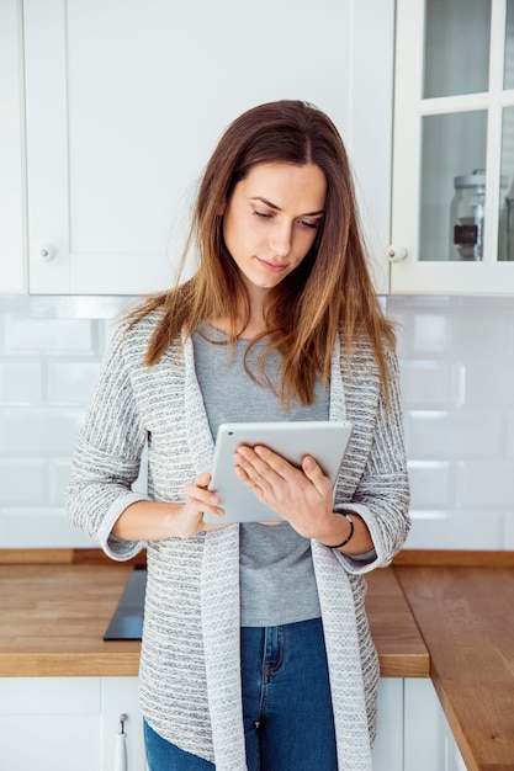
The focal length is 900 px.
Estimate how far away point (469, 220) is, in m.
1.600
